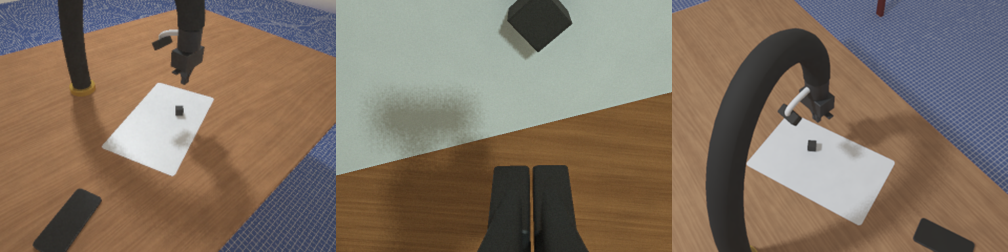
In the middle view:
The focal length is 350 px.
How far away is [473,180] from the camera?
0.294 m

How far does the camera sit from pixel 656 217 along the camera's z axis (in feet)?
1.023

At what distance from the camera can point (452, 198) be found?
30.7cm

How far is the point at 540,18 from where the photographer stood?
0.187 meters

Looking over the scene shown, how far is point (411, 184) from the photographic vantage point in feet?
0.983

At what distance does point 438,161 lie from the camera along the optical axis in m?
0.284

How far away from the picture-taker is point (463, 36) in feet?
0.728

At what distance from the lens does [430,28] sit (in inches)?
8.66

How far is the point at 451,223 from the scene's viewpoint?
0.326 m
